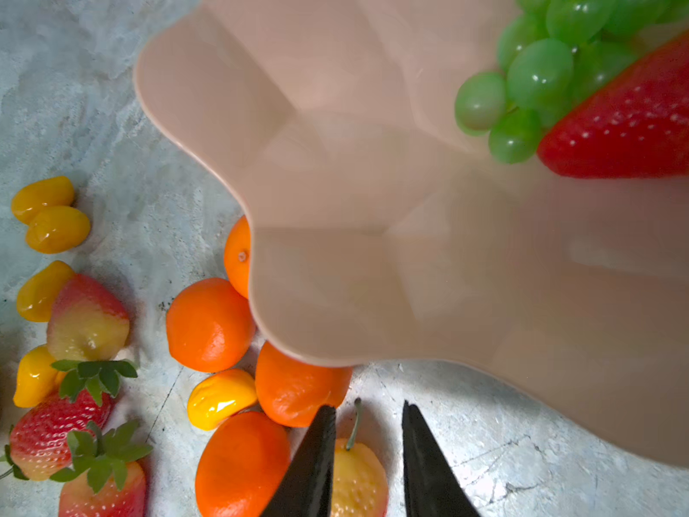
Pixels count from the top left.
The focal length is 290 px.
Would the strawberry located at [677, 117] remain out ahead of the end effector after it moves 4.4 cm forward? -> Nope
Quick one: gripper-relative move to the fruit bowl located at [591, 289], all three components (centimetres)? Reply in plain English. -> For the tool tip to get to the fruit bowl located at [591, 289], move it 7.0 cm right, 3.8 cm up and 1.3 cm forward.
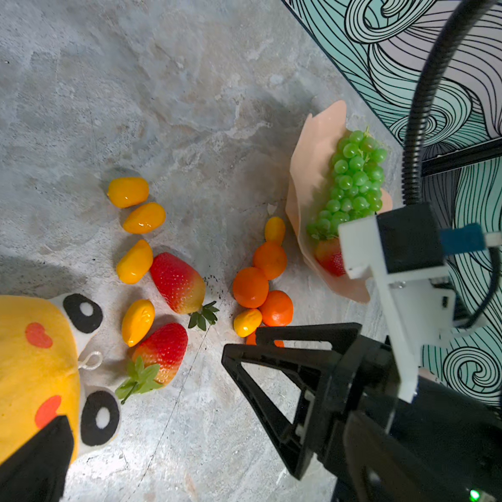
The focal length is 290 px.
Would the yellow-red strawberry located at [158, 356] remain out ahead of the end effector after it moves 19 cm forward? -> Nope
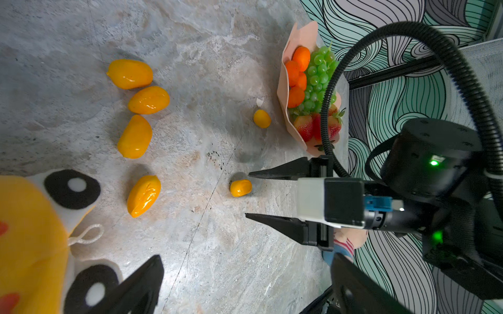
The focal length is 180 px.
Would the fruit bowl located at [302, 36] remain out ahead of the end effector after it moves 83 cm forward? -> Nope
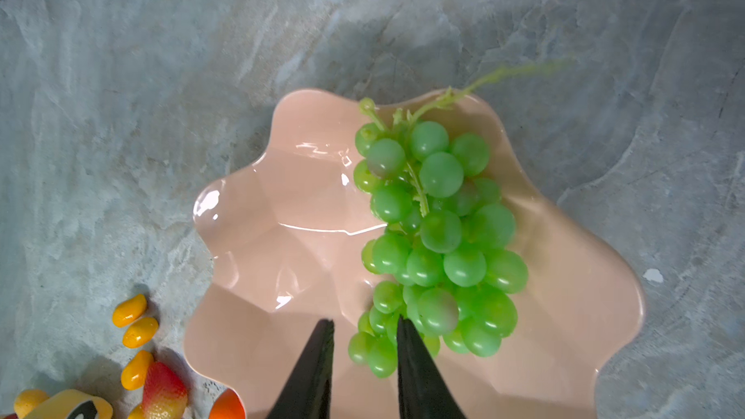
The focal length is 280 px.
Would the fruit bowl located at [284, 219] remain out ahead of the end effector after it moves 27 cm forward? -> Nope
